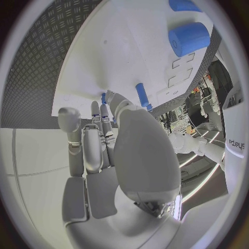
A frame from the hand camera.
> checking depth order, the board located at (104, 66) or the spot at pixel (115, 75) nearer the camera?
board located at (104, 66)
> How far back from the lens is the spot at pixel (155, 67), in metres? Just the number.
0.111
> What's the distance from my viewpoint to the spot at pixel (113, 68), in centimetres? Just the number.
9.9
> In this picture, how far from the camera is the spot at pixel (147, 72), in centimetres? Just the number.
12.3
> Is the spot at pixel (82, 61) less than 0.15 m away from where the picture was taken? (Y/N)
Y
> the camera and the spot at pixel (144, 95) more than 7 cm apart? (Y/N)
Y
